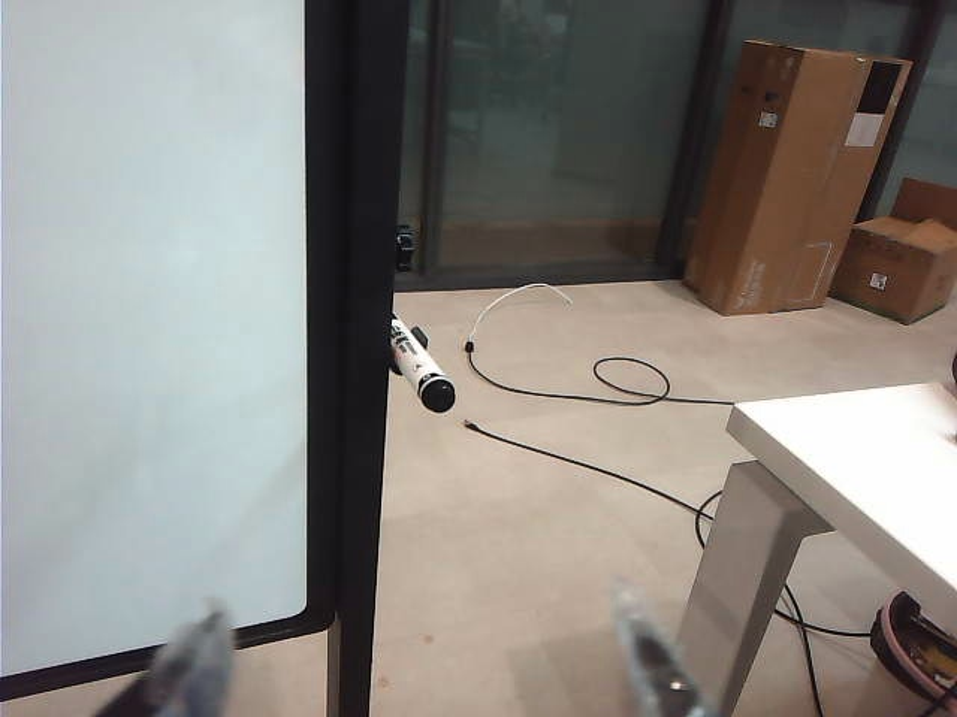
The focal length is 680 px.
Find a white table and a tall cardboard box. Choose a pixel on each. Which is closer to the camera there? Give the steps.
White table: at (860, 471), depth ≈ 43.9 cm
Tall cardboard box: at (793, 171), depth ≈ 266.5 cm
Comparison: 43.9 < 266.5
Answer: white table
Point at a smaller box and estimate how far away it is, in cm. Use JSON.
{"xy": [897, 268], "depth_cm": 319.9}
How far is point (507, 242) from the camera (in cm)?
276.8
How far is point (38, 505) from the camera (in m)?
0.299
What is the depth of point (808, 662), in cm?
123.6
